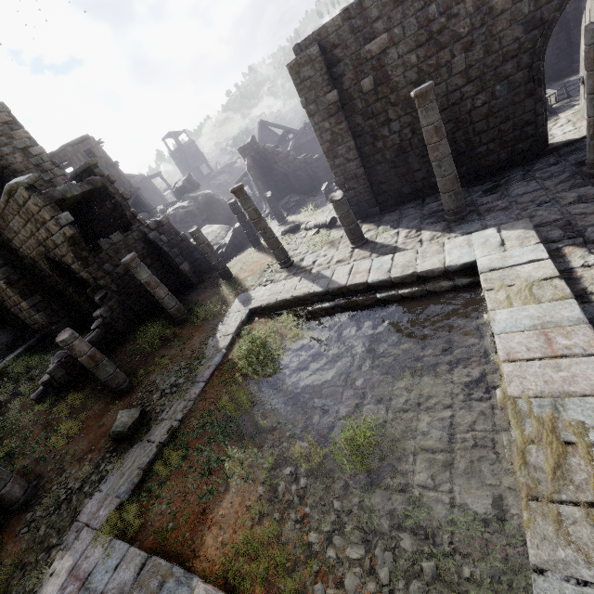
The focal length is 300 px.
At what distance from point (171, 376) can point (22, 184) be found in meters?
8.25

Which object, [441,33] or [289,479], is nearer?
[289,479]

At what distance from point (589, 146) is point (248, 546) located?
1168 centimetres

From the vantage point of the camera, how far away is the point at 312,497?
5.07 metres

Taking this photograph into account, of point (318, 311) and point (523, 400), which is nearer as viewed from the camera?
point (523, 400)

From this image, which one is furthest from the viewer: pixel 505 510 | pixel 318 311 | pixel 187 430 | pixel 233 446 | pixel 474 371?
pixel 318 311

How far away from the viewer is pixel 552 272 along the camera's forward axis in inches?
221

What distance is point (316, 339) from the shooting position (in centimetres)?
861

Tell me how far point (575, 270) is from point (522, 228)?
167cm

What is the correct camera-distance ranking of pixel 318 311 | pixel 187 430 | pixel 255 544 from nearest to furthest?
1. pixel 255 544
2. pixel 187 430
3. pixel 318 311

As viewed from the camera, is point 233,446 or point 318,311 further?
point 318,311

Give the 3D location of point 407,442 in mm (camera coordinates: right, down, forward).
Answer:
(1889, 2474, 5059)

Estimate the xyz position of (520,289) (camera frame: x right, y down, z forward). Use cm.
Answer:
(425, -15, 566)

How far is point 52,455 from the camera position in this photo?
8.62 metres

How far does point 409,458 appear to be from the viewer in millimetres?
4836

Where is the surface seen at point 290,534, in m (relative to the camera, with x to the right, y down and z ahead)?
(-0.11, 3.79, 4.74)

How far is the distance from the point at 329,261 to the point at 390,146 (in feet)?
16.5

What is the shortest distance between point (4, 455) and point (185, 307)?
7359 millimetres

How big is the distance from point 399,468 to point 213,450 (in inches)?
167

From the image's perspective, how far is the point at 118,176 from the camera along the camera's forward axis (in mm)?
29312

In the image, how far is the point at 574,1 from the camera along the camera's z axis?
13.6 metres

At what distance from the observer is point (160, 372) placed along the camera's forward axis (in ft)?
33.7

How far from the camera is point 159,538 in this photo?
18.1ft
